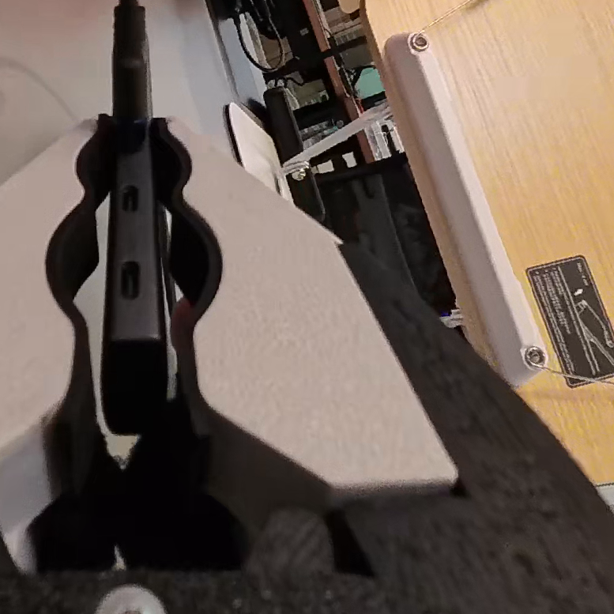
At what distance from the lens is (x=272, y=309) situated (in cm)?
8.7

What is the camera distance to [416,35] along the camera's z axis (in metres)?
0.39

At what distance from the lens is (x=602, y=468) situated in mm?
430

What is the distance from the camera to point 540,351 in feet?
1.31

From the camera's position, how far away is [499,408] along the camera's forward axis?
0.270 ft

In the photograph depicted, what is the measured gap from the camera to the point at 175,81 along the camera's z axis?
0.35 m

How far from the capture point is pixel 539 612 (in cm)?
6.7

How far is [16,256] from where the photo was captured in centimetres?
8.5

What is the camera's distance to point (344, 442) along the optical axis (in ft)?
0.24
